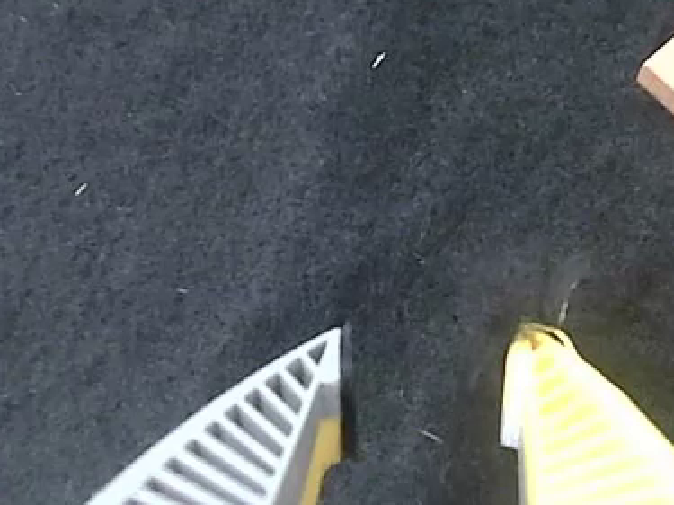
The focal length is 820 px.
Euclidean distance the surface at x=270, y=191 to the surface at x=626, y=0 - 0.080 m
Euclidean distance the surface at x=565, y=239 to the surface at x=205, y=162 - 0.072 m
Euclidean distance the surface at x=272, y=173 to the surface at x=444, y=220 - 0.036 m
